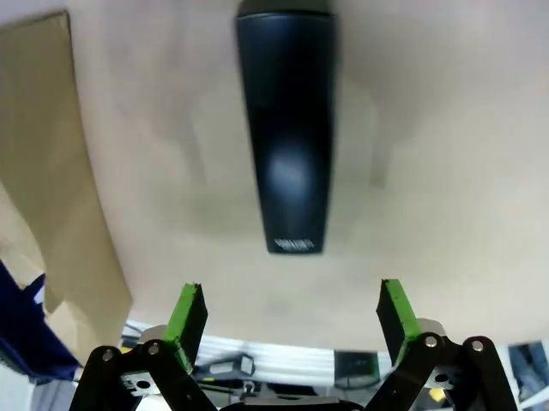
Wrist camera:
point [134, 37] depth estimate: 11.4 cm
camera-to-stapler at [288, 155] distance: 10.0 cm
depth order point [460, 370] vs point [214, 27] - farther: point [214, 27]
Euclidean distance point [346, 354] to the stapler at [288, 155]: 46.8 cm
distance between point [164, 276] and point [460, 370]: 20.0 cm
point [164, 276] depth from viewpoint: 22.0 cm
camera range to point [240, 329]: 26.0 cm
